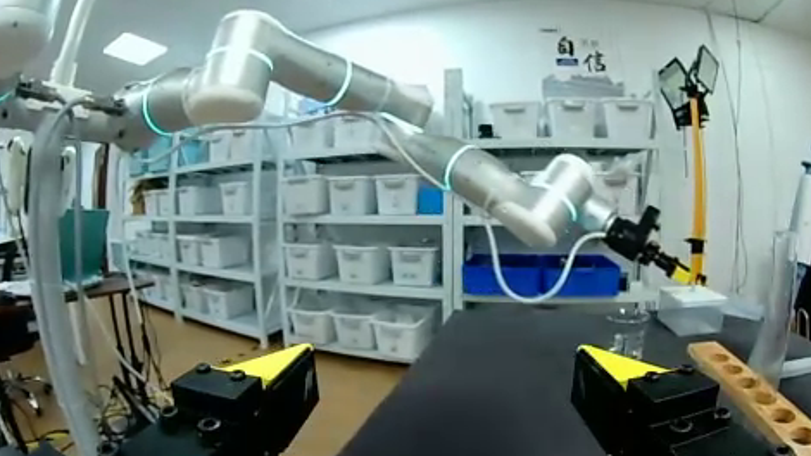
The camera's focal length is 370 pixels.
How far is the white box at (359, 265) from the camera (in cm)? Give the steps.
Physical span ≈ 32.4 cm
Edges: (337, 265), (389, 265)
Span in pixels = 389 - 337 = 52 px
Depth = focal length × physical span / span in pixels = 370 × 32.4 / 52 = 230.5 cm
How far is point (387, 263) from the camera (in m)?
2.25
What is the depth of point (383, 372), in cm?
206.6
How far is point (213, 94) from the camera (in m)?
0.45
